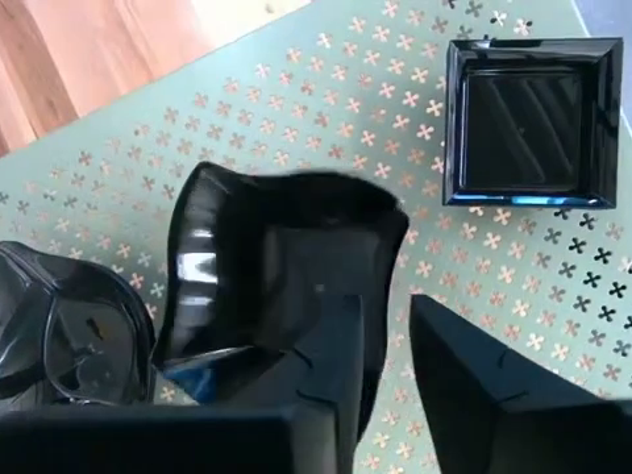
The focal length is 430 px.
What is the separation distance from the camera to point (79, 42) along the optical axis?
0.38 m

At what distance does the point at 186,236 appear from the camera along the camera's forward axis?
0.17m

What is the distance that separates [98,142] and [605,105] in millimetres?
218

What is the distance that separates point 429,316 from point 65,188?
194 mm

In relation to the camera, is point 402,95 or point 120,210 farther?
point 120,210

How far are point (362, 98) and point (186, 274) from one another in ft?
0.34

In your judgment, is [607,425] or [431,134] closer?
[607,425]

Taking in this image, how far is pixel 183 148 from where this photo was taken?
0.20m

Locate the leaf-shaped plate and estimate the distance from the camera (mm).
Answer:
(46, 336), 185 mm

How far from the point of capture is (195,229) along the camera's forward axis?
16.5 cm

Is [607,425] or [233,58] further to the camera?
[233,58]

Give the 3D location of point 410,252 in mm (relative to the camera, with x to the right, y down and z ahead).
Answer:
(42, 7, 185)

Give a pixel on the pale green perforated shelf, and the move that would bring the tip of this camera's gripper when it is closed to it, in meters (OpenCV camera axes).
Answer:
[315, 120], offset (-0.020, -0.070, 0.082)

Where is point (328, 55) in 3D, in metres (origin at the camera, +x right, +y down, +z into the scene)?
(0.006, -0.080, 0.189)

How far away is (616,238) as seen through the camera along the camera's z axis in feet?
0.56

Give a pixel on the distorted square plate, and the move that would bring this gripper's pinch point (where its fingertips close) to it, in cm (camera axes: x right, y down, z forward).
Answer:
(250, 265), offset (-4.5, -0.8, 6.1)

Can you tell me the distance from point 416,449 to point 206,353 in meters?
0.10

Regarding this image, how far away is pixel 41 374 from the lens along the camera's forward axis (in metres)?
0.19

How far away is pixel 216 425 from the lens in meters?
0.04

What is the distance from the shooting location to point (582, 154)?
6.03 inches
